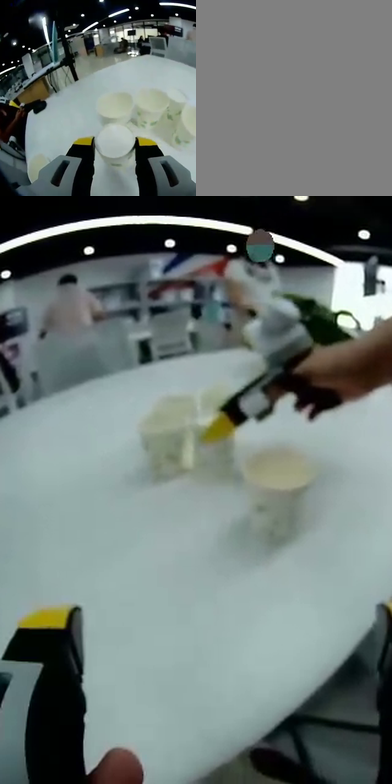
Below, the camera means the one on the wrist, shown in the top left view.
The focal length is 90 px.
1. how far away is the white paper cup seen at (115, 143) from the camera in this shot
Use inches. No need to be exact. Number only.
3
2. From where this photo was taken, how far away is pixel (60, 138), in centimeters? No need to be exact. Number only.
22
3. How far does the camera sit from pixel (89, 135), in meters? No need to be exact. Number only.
0.21
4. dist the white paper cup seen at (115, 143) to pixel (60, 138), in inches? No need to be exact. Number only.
8
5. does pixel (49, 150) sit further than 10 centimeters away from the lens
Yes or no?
yes
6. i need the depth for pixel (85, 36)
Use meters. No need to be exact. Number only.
4.72
